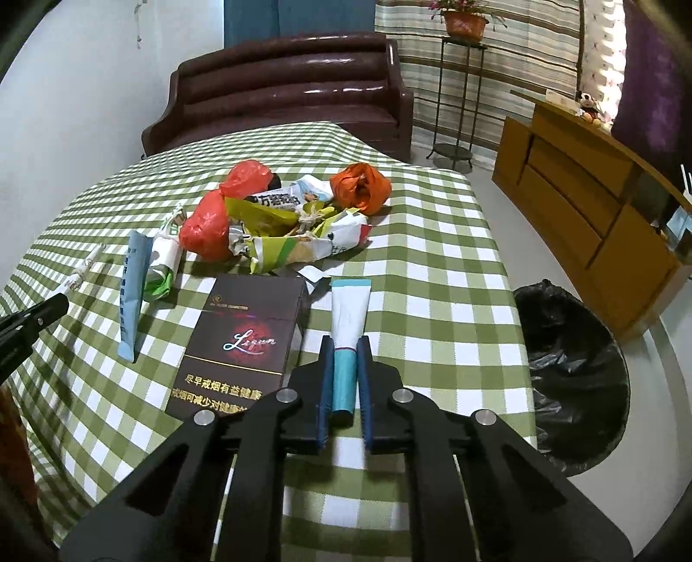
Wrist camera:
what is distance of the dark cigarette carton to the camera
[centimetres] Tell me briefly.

Roughly 11.4 centimeters.

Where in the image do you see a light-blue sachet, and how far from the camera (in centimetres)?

x=133, y=294, 13.1 centimeters

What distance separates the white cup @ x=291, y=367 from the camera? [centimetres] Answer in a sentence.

There isn't a white cup in this view.

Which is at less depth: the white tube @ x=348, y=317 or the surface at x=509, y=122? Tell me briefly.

Looks like the white tube @ x=348, y=317.

